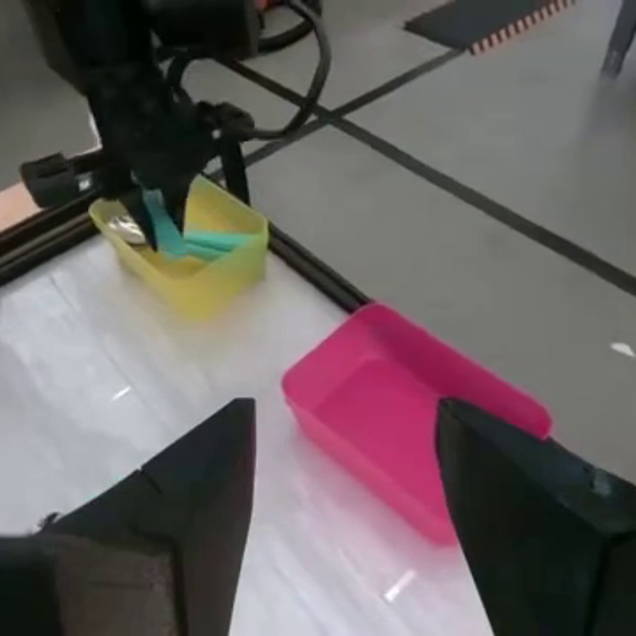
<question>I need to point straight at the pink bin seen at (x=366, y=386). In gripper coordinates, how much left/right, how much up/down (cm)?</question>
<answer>right 6.2 centimetres; down 18.9 centimetres</answer>
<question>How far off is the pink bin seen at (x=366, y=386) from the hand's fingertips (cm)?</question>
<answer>43.4 centimetres</answer>
